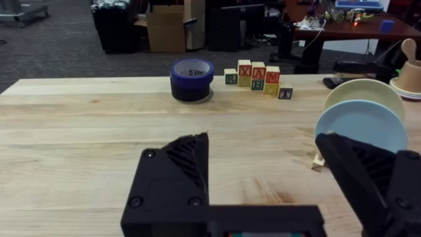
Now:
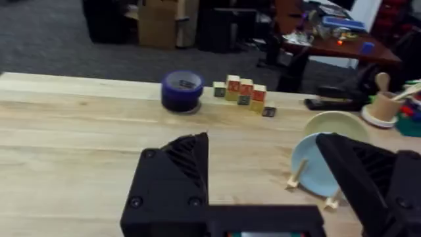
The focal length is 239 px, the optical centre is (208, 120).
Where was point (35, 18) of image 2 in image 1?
[52, 37]
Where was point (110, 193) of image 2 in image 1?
[124, 184]
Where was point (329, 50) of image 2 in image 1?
[345, 32]
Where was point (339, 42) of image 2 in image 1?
[355, 24]
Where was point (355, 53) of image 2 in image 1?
[373, 33]
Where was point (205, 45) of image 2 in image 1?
[215, 45]
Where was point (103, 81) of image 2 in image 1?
[113, 79]
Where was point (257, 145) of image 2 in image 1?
[275, 127]
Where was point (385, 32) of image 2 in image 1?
[404, 12]
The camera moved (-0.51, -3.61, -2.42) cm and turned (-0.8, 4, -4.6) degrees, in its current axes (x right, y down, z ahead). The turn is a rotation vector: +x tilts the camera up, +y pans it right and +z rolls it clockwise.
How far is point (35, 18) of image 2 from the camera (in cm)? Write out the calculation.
Match in image 1: (52, 37)
Lens distortion: small
Corrected for the turn = (52, 37) rotated by (0.8, -4, 4.6) degrees = (34, 15)
Shift in y = 15 - 18 = -3 px, too small to triangulate
Depth by eye ~ 362.3 cm
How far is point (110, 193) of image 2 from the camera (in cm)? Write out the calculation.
Match in image 1: (124, 184)
Lens distortion: small
Corrected for the turn = (124, 184) rotated by (0.8, -4, 4.6) degrees = (100, 174)
Shift in y = 174 - 193 = -19 px
Pixels from centre = 174 - 120 = 54 px
Depth = (focal length * move down - pixels from centre * move ahead) / shift = (239 * (-3.61) - 54 * (-2.42)) / (-19) = (-862.79 - (-130.68)) / (-19) = -732.11 / (-19) = 38.5 cm
